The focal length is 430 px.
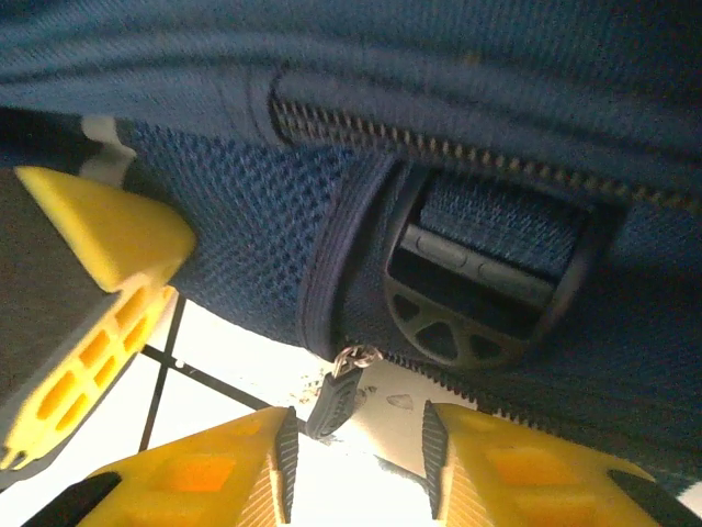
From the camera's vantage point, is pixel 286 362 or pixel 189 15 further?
pixel 286 362

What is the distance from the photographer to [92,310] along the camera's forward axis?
0.276 feet

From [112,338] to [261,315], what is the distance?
0.033 meters

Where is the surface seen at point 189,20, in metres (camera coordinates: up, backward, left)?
(0.037, -0.063, 0.024)

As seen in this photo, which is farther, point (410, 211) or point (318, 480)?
point (318, 480)

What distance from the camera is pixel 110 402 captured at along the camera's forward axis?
0.506ft

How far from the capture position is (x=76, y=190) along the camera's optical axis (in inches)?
3.69

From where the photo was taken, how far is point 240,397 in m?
0.134

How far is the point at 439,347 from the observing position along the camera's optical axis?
0.080 metres

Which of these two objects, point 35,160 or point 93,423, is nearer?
point 35,160

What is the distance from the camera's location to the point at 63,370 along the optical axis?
8.0cm

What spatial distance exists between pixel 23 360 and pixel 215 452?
3.8cm

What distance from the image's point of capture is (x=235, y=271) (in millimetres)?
100

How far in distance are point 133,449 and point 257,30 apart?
0.477 feet

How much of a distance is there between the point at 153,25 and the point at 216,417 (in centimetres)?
11.1

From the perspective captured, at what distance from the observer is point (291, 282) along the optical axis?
9.2 cm

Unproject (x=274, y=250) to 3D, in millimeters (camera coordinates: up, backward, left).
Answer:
(4, -91, 16)

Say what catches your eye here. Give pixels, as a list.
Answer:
- plastic strap buckle (483, 296)
